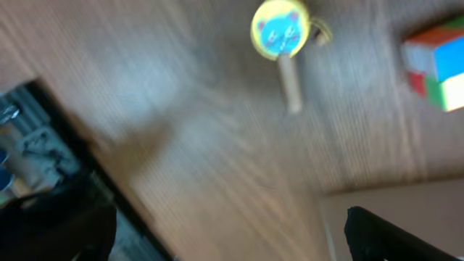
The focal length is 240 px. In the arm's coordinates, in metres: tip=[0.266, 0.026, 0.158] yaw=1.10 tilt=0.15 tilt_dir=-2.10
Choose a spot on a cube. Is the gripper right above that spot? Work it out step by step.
Cube: pixel (433, 48)
Spot straight below the gripper: (257, 94)
Offset right in the picture ≈ 0.123 m
Offset up in the picture ≈ 0.056 m
Picture right, in the arm's axes = (cos(yaw), sin(yaw)) = (cos(1.10), sin(1.10)) = (0.454, 0.891)
Picture up, in the arm's axes = (-sin(yaw), cos(yaw)) = (-0.891, 0.454)
Move = offset right * picture right + offset up * picture up = 0.123 * (0.454, 0.891) + 0.056 * (-0.891, 0.454) = (0.006, 0.135) m
Goal = tip + move = (0.266, 0.026) + (0.006, 0.135) = (0.272, 0.161) m
Distance to move = sqrt(0.006^2 + 0.135^2) = 0.135 m
Lined up (within 0.02 m)? 0.135 >= 0.02, so no
